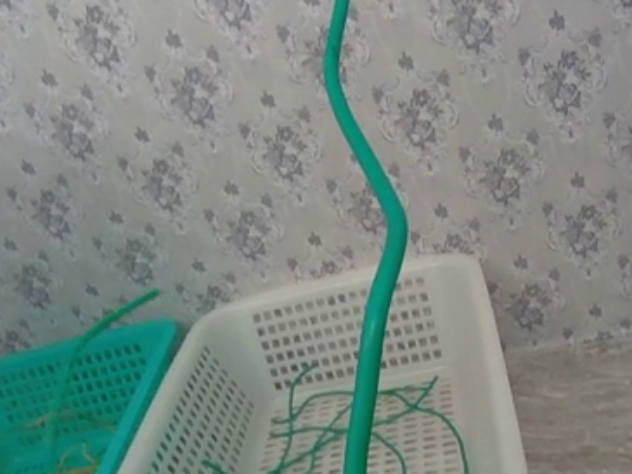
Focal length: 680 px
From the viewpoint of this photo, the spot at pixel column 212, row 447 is 540 millimetres away.
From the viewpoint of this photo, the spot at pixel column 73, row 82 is 586 millimetres away.
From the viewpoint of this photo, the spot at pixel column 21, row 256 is 669 millimetres away.
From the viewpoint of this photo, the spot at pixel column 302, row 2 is 533 millimetres away.
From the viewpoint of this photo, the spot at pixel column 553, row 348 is 598 millimetres away.
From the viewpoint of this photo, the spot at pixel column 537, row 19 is 511 millimetres away.
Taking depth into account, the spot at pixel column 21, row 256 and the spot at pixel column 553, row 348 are 511 millimetres apart.
